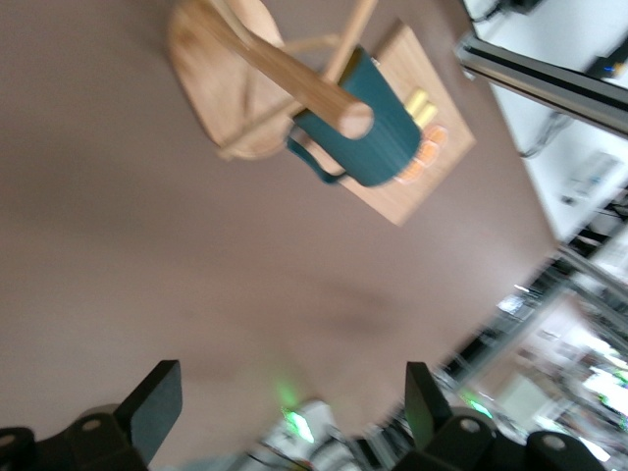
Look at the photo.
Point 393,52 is 1.6 centimetres above the table.
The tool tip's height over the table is 40.4 centimetres.
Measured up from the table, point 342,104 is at 28.6 centimetres.
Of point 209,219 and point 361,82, point 361,82 is higher.
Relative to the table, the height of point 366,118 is 29.3 centimetres.
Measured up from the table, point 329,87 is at 26.4 centimetres.
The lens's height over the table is 47.6 centimetres.
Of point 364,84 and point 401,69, point 364,84 is higher.
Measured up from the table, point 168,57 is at 0.0 centimetres.
